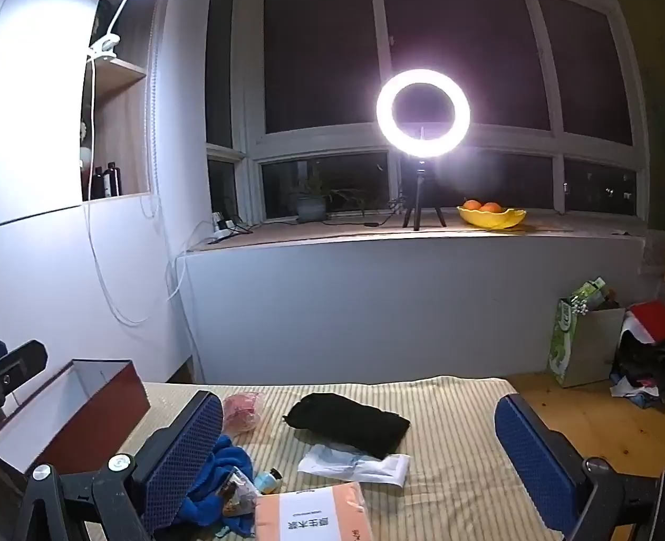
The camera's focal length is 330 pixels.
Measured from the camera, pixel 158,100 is 76.5 cm away.
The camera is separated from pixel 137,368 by 67.9 cm.
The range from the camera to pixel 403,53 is 128.0 cm.
